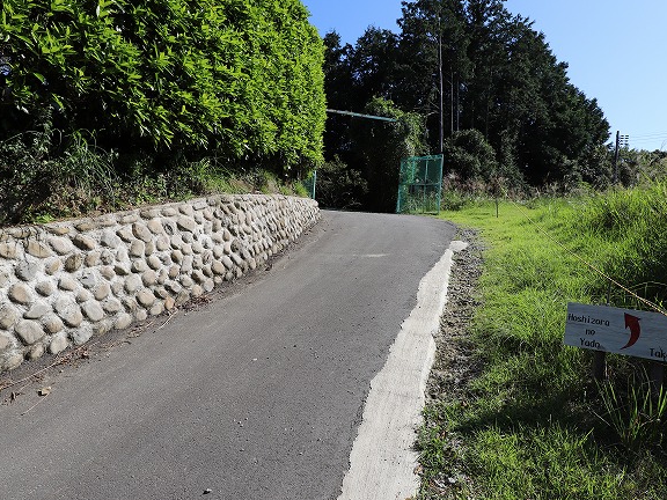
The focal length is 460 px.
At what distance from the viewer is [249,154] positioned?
802cm

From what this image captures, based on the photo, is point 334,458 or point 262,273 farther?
point 262,273

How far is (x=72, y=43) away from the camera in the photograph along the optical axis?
13.6ft

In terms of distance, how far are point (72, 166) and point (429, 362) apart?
12.2 ft

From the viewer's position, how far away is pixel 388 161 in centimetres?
2773

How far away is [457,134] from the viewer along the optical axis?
33.5 m

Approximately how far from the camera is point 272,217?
7.46m

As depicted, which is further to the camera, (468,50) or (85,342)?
(468,50)

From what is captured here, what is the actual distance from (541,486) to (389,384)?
56.8 inches

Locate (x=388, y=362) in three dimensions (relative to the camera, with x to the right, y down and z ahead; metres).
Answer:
(0.49, 0.99, 3.98)

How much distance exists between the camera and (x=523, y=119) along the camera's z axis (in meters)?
41.1

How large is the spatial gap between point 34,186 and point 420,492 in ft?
13.1

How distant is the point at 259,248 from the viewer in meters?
6.83

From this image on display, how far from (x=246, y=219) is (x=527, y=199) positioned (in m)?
11.9

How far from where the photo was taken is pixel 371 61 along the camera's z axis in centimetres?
4084

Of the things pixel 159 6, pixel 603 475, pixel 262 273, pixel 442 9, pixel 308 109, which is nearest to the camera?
pixel 603 475

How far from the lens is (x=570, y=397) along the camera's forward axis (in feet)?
10.2

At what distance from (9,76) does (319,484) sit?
3.94m

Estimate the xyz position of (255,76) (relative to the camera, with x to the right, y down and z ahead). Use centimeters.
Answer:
(-117, -263, 707)

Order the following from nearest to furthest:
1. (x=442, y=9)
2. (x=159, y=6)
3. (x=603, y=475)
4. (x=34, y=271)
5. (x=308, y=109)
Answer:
(x=603, y=475) < (x=34, y=271) < (x=159, y=6) < (x=308, y=109) < (x=442, y=9)

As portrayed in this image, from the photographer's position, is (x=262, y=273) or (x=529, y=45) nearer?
(x=262, y=273)

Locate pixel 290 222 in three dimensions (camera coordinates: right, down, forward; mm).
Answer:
(-760, -485, 8254)

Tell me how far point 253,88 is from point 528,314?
16.3 ft
